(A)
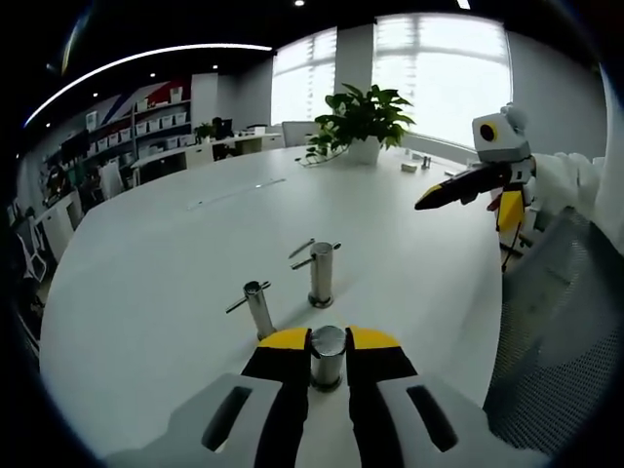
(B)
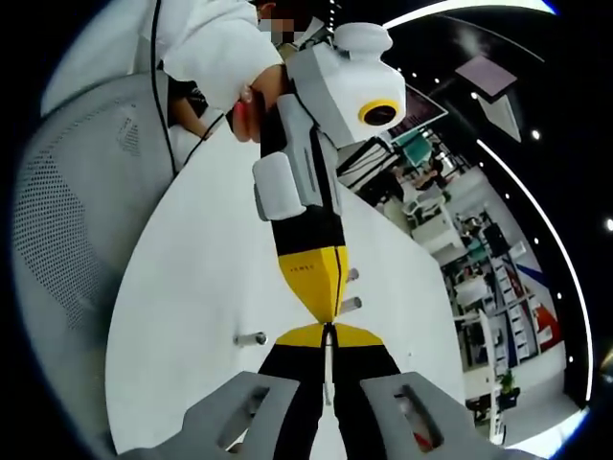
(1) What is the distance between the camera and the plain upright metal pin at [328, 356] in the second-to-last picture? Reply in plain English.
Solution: The camera sees the plain upright metal pin at [328, 356] in the second-to-last picture at a depth of 0.095 meters.
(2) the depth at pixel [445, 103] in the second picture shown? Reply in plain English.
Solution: The photo places pixel [445, 103] in the second picture shown at a depth of 1.369 meters.
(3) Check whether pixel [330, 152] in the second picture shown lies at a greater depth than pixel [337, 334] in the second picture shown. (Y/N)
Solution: Y
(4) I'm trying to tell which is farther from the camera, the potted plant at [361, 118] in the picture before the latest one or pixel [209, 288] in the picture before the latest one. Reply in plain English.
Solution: Between pixel [209, 288] in the picture before the latest one and the potted plant at [361, 118] in the picture before the latest one, the one that lies farther from the camera is the potted plant at [361, 118] in the picture before the latest one.
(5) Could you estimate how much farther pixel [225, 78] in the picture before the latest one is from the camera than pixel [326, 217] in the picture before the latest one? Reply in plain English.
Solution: How much farther pixel [225, 78] in the picture before the latest one is than pixel [326, 217] in the picture before the latest one from the camera: 3.395 meters.
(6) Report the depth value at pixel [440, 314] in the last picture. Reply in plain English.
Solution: Pixel [440, 314] in the last picture sits 0.689 meters from the camera.
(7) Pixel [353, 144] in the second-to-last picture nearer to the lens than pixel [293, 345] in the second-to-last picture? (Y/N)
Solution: N
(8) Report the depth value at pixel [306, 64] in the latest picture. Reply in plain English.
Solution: Pixel [306, 64] in the latest picture has a depth from the camera of 0.085 meters.
